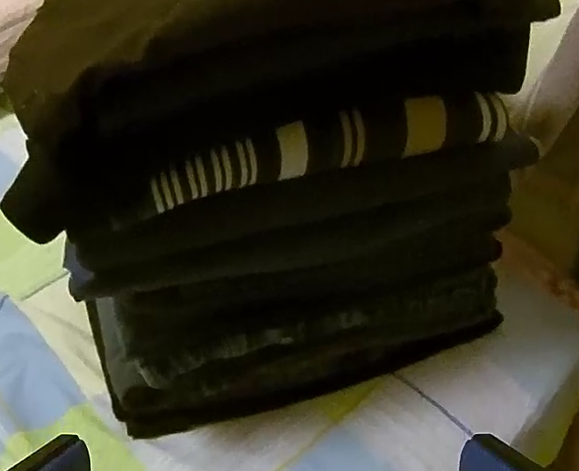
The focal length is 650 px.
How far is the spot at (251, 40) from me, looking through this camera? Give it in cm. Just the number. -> 36.3
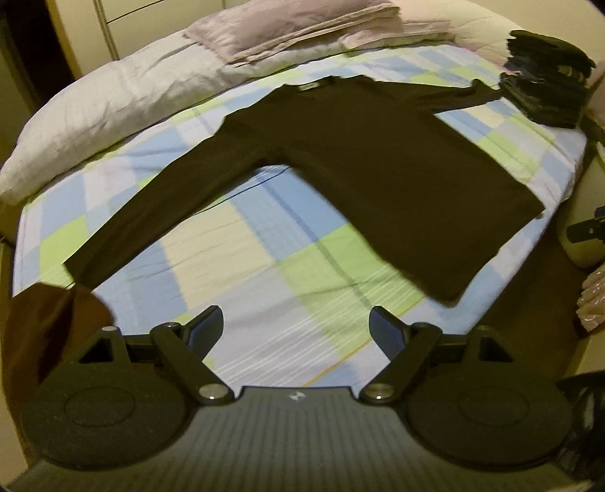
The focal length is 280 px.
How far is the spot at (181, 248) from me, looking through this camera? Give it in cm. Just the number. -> 44.2
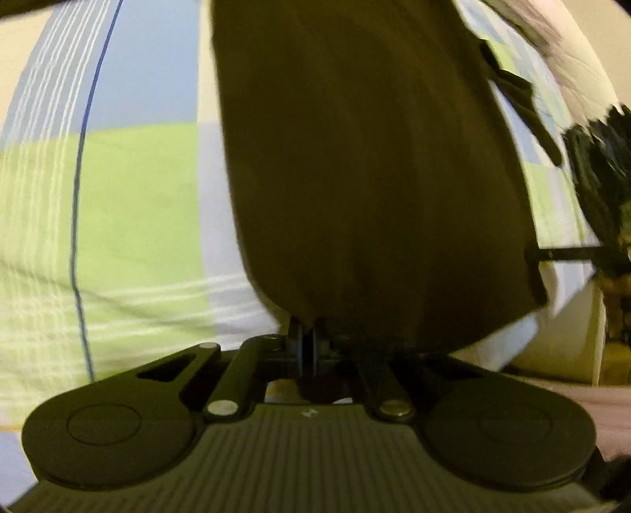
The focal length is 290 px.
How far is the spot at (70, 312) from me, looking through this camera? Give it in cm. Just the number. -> 12.7
